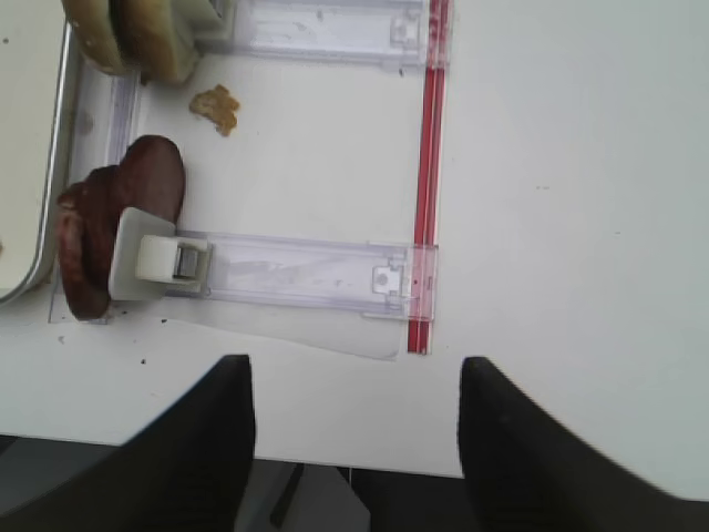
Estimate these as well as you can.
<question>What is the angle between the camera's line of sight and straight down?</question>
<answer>4 deg.</answer>
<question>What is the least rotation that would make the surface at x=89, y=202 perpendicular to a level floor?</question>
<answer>69 deg.</answer>
